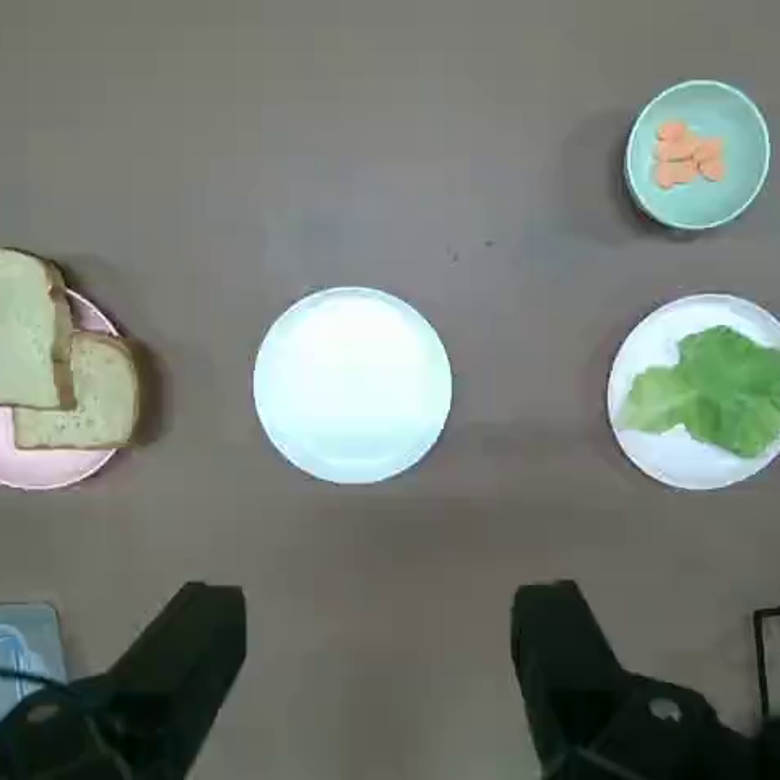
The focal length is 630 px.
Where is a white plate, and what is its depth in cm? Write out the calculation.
Location: (671, 455)
Edge pixels: (706, 294), (706, 488)
Size in the image = 488 − 294 = 194 px
Physical size ≈ 18.4 cm
Depth = focal length × physical size ÷ size in the image = 630 × 18.4 ÷ 194 = 59.8 cm
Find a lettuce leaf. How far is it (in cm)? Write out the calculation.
Location: (722, 390)
Edge pixels: (700, 440), (728, 328)
Size in the image = √((728 − 700)² + (440 − 328)²) = 115 px
Physical size ≈ 10.9 cm
Depth = focal length × physical size ÷ size in the image = 630 × 10.9 ÷ 115 = 59.7 cm
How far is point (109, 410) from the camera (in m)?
0.57
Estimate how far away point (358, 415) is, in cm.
59.0
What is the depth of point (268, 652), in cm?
64.4
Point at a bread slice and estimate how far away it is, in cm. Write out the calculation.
Location: (4, 301)
Edge pixels: (5, 248), (9, 404)
Size in the image = √((9 − 5)² + (404 − 248)²) = 156 px
Physical size ≈ 13.9 cm
Depth = focal length × physical size ÷ size in the image = 630 × 13.9 ÷ 156 = 56.1 cm
